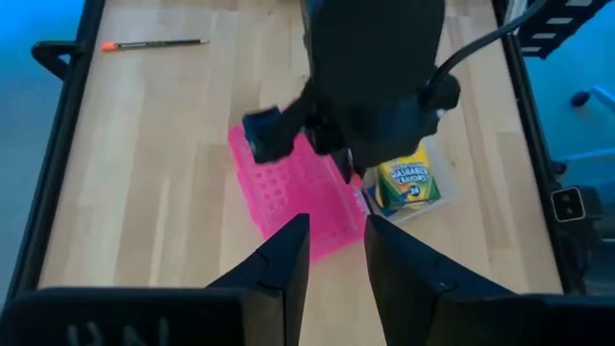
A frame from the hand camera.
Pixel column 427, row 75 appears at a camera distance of 153 mm.
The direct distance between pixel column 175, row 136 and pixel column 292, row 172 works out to 193 mm.
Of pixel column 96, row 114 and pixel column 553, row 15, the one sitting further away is pixel column 553, row 15.
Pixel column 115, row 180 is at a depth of 459 mm.
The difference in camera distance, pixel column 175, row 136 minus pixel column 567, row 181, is -835 mm.
